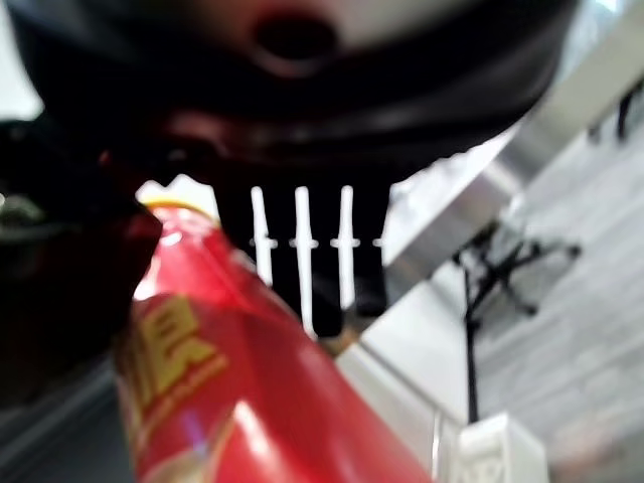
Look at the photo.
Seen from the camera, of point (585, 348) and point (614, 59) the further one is point (585, 348).
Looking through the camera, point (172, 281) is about 75 millimeters away.
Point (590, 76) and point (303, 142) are 302 millimeters apart.
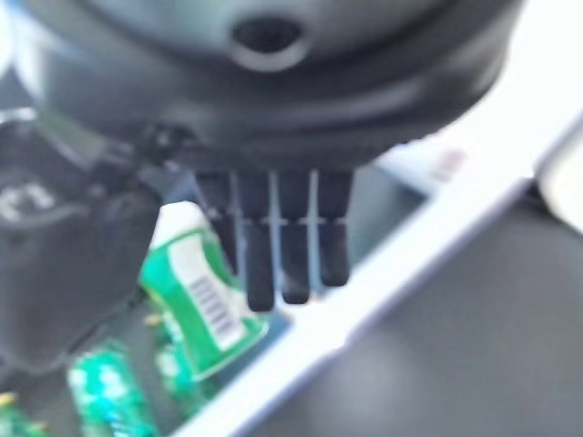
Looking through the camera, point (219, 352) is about 118 millimeters away.
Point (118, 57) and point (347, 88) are 37 millimeters apart.
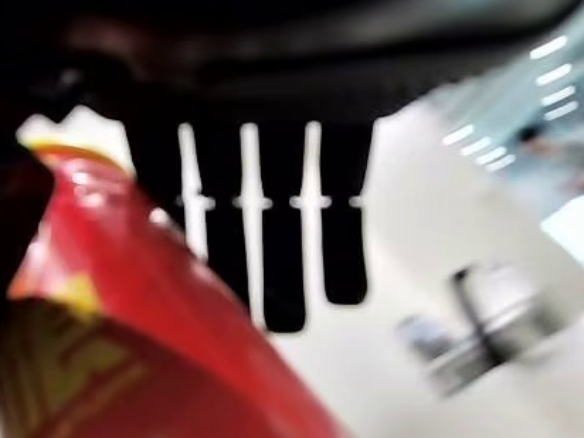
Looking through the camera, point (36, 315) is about 66 millimeters away.
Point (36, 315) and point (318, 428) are 46 millimeters apart.
